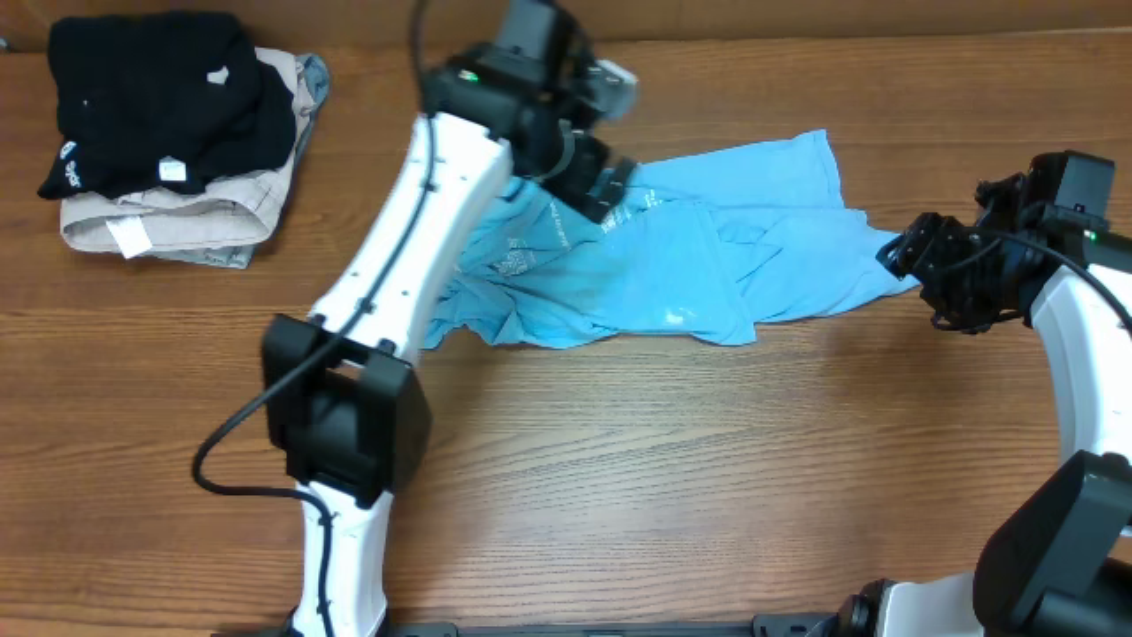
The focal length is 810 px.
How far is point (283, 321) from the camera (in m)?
0.487
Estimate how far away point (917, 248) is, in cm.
75.7
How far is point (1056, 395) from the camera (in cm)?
52.5
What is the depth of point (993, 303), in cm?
70.4
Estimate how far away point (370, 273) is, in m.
0.505
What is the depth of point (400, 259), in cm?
50.9
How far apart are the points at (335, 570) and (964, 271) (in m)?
0.580
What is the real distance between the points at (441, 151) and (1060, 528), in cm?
42.8
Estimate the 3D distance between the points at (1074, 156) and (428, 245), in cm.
50.3
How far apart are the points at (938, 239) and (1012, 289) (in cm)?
9.7
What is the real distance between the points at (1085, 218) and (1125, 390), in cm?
20.7
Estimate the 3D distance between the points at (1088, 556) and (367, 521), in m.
0.443
